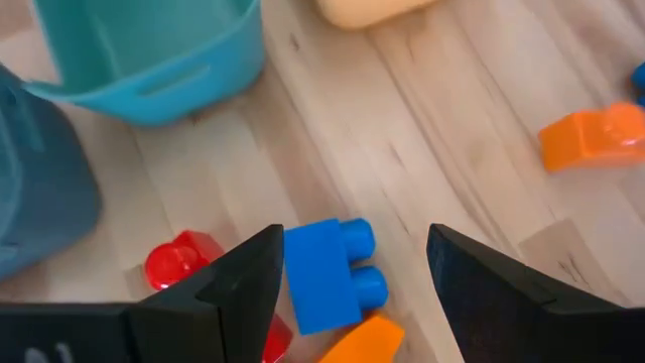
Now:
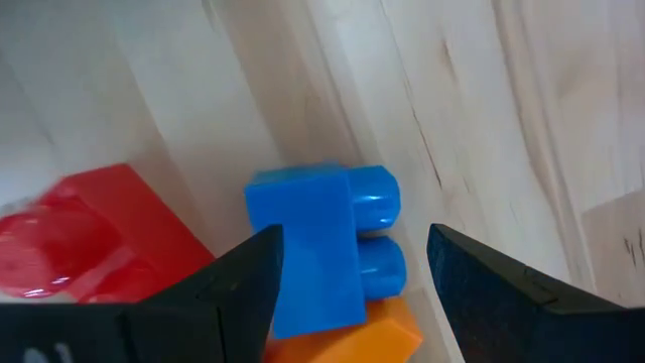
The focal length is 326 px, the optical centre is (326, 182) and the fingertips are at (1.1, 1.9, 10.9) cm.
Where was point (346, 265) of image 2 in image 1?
[342, 282]
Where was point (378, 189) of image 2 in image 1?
[360, 231]
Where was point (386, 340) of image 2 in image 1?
[377, 331]
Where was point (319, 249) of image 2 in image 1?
[324, 271]
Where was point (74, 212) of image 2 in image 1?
[188, 247]
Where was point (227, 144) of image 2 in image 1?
[267, 215]
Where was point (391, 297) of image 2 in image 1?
[377, 308]
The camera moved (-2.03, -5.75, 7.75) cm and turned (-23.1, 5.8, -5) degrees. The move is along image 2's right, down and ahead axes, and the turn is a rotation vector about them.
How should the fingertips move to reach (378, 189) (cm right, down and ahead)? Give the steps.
In image 1: (360, 231)
Lens distortion: small
Corrected for the turn = (360, 231) rotated by (23.1, -5.8, 5) degrees = (328, 99)
Parallax in y = 99 - 189 = -90 px
Pixels from centre = 99 - 182 = -83 px
Depth = (focal length × move down - pixels from centre × move ahead) / parallax = (326 × (-5.75) - (-83) × 7.75) / (-90) = (-1874.5 - (-643.25)) / (-90) = -1231.25 / (-90) = 13.7 cm
Right of the camera = (x - centre x) × depth / focal length = (378 - 326) × 13.7 / 326 = 2.2 cm
Down from the camera = (y - centre y) × depth / focal length = (189 - 182) × 13.7 / 326 = 0.3 cm
Offset = (right, down, depth) - fingertips = (2.2, 0.3, 13.7) - (1.1, 1.9, 10.9) = (1.1, -1.6, 2.8) cm
Between the fingers? no
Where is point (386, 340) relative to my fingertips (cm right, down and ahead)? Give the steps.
In image 1: (377, 331)
Lens distortion: small
Corrected for the turn = (377, 331) rotated by (23.1, -5.8, 5) degrees = (334, 192)
Parallax in y = 192 - 340 = -148 px
Pixels from centre = 192 - 182 = 10 px
Depth = (focal length × move down - pixels from centre × move ahead) / parallax = (326 × (-5.75) - 10 × 7.75) / (-148) = (-1874.5 - 77.5) / (-148) = -1952 / (-148) = 13.2 cm
Right of the camera = (x - centre x) × depth / focal length = (386 - 326) × 13.2 / 326 = 2.4 cm
Down from the camera = (y - centre y) × depth / focal length = (340 - 182) × 13.2 / 326 = 6.4 cm
Offset = (right, down, depth) - fingertips = (2.4, 6.4, 13.2) - (1.1, 1.9, 10.9) = (1.3, 4.5, 2.3) cm
Between the fingers? no
